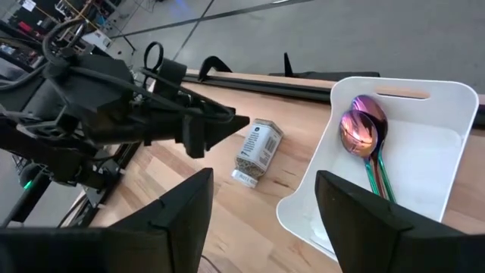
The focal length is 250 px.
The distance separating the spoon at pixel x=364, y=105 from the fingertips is 24.7 centimeters.
